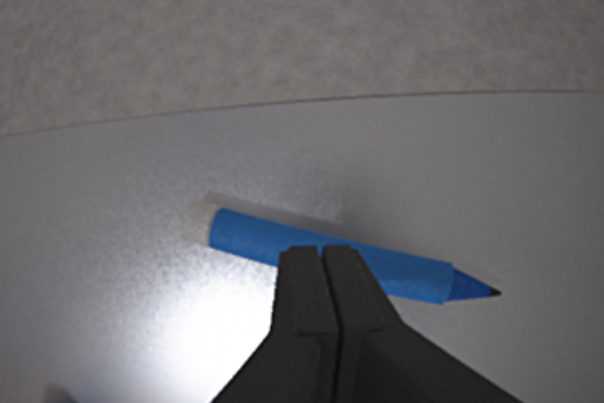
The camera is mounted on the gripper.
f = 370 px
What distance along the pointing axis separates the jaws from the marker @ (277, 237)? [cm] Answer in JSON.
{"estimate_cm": 3.4}
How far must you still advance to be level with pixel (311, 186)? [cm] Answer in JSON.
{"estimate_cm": 5.3}
